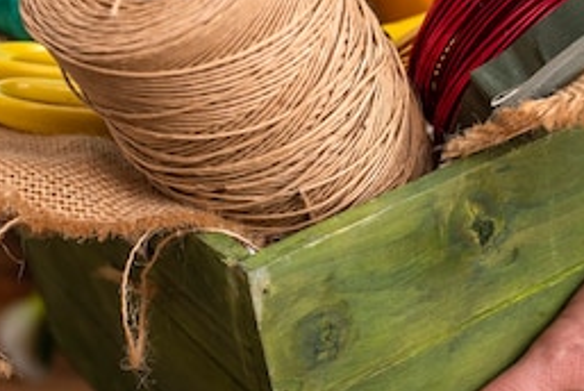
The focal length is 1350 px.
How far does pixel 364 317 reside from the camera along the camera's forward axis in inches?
22.9

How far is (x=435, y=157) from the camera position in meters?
0.66

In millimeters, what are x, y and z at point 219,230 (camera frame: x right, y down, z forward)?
(-30, 14, 569)

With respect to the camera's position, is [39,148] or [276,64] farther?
[39,148]

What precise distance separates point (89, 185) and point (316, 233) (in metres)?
0.11

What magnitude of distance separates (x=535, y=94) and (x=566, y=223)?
0.23 feet

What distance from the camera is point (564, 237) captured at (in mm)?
627

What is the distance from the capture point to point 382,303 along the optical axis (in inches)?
23.0

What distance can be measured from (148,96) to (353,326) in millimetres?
131

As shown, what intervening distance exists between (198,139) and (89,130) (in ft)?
0.44

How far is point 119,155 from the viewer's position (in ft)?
2.09

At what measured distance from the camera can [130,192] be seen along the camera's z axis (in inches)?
23.6

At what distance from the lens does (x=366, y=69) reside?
0.59 m

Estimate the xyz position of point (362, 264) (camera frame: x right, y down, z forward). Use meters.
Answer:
(0.03, 0.03, 0.57)

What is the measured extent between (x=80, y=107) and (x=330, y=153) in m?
0.16

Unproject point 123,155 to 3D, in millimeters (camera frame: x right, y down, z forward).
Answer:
(-77, -19, 630)

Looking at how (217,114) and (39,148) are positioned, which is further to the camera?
(39,148)

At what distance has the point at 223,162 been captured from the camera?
0.57 m

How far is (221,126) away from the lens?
1.82ft

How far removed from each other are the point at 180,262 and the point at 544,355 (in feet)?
0.56
